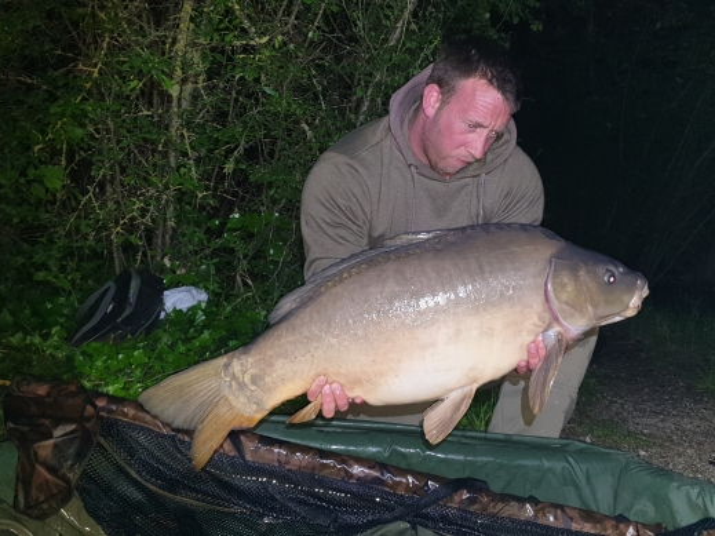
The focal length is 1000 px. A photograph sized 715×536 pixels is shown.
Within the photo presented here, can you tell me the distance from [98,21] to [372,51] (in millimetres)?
1102

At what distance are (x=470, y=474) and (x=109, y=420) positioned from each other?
85 cm

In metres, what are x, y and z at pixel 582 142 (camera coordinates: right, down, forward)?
(1.98, -1.11, 8.74)

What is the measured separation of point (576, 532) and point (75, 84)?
294 cm

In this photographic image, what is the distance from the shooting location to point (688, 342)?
5.74 metres

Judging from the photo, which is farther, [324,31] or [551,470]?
[324,31]

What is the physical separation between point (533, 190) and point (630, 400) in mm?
2147

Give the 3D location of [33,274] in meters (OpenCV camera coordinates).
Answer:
(-1.31, 0.03, 4.17)

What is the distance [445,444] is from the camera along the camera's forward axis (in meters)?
2.39

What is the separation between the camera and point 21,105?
4164 millimetres

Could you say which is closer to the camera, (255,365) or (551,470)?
(255,365)

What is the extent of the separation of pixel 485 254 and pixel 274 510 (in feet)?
2.24

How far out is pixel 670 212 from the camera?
8.30 metres

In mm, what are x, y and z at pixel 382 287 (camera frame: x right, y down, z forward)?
(50, 38, 1994)

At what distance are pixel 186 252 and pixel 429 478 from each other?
2560 millimetres

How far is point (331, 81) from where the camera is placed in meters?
4.40

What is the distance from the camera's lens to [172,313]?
12.3ft

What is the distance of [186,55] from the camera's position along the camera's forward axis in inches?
162

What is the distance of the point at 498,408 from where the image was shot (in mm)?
2795

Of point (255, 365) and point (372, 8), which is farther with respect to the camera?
point (372, 8)

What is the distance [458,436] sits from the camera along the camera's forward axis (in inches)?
95.9

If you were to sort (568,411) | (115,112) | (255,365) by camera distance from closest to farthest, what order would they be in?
(255,365), (568,411), (115,112)

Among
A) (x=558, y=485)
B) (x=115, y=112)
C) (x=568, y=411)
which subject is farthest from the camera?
(x=115, y=112)
